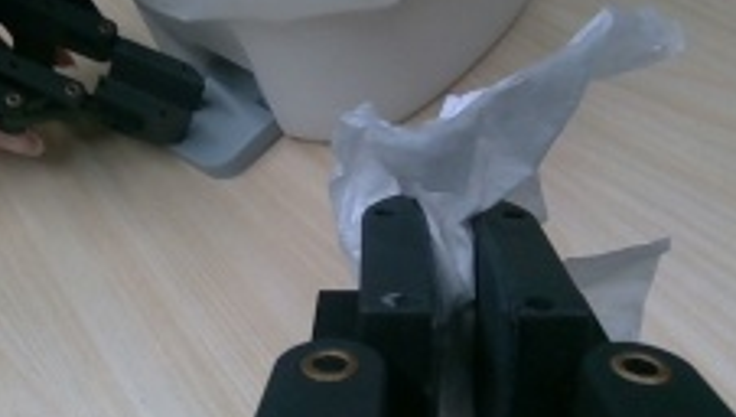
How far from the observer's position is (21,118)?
27.5cm

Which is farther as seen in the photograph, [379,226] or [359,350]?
[379,226]

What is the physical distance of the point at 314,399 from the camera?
0.065 metres

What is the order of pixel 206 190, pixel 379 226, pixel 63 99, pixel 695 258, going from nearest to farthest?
pixel 379 226 → pixel 695 258 → pixel 63 99 → pixel 206 190

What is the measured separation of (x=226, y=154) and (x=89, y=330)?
9.0cm

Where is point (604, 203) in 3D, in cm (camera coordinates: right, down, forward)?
(9.1, -0.2, 27.3)

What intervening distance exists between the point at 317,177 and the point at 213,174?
47mm

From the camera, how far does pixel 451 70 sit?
12.24 inches

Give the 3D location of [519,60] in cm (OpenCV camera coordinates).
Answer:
(7.0, -6.9, 32.7)

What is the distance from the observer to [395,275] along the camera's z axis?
84mm

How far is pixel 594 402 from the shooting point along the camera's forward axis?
0.066 m

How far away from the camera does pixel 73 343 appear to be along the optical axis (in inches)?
10.71

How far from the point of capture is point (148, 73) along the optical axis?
302 mm

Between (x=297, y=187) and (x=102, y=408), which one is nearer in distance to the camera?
(x=102, y=408)

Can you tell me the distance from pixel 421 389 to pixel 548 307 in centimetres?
1.6

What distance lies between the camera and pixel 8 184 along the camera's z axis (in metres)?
0.330

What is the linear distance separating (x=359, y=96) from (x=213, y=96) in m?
0.081

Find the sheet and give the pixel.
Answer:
(477, 141)
